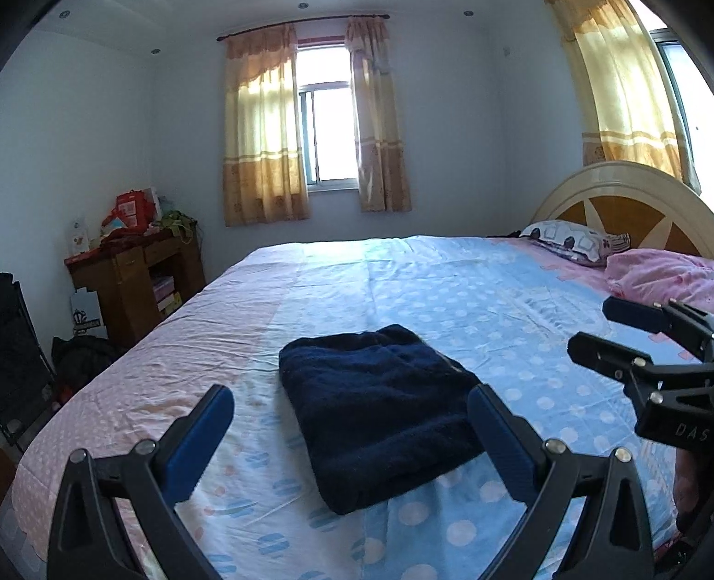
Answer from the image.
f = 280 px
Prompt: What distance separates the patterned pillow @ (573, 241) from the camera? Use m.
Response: Around 0.993 meters.

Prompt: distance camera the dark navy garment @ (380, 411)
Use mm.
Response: Around 276 millimeters.

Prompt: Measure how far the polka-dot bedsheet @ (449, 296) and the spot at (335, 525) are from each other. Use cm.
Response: Around 61.2 centimeters.

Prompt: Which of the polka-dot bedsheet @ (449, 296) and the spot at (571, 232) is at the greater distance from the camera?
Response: The spot at (571, 232).

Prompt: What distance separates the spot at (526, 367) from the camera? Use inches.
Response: Around 15.4 inches.

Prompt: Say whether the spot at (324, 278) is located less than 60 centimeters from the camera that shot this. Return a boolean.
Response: False

